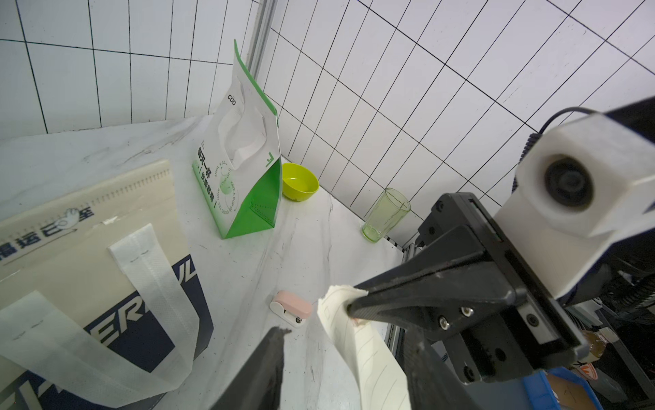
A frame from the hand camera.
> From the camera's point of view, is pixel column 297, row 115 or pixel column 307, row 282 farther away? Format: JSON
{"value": "pixel column 297, row 115"}
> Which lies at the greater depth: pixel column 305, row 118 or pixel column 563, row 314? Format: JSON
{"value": "pixel column 305, row 118"}
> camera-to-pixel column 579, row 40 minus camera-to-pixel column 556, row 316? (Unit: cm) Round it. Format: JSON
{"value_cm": 34}
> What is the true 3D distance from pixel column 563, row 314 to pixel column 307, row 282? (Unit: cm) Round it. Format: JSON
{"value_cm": 40}
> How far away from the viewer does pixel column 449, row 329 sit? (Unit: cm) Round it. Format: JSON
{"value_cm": 14}
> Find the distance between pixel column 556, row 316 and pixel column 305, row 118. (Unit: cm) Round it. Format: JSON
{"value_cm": 73}
